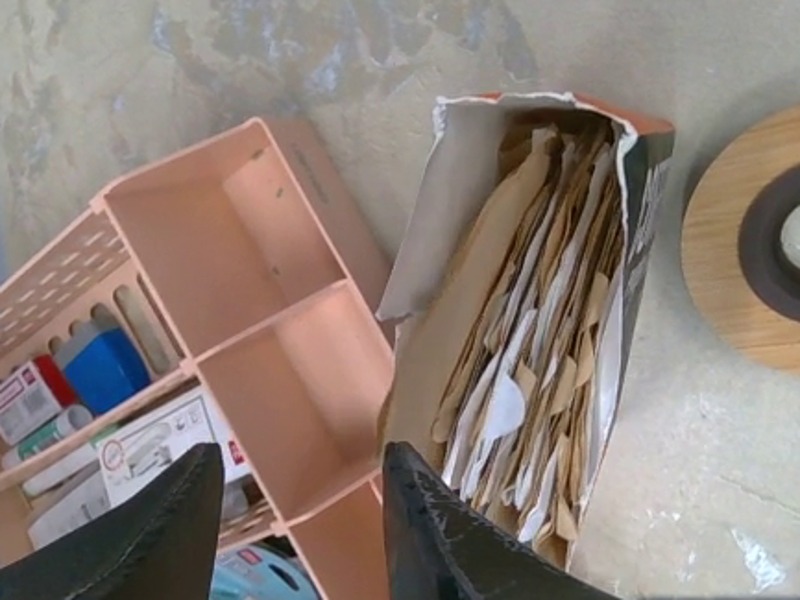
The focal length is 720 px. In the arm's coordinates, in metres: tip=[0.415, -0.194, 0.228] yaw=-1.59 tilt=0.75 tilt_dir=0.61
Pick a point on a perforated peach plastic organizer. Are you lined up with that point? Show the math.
Perforated peach plastic organizer: pixel (231, 255)
Spot straight below the gripper: (436, 369)
Error right in the picture ≈ -0.147 m
Error up in the picture ≈ 0.012 m
Picture right, in the arm's axes = (cos(yaw), sin(yaw)) = (cos(-1.59), sin(-1.59)) = (-0.019, -1.000)
Picture up, in the arm's axes = (-sin(yaw), cos(yaw)) = (1.000, -0.019)
Move = error right * picture right + error up * picture up = -0.147 * (-0.019, -1.000) + 0.012 * (1.000, -0.019) = (0.015, 0.147) m
Target = tip + move = (0.415, -0.194) + (0.015, 0.147) = (0.430, -0.047) m
Distance to move = sqrt(0.015^2 + 0.147^2) = 0.148 m
Lined up (within 0.02 m)? 0.148 >= 0.02, so no
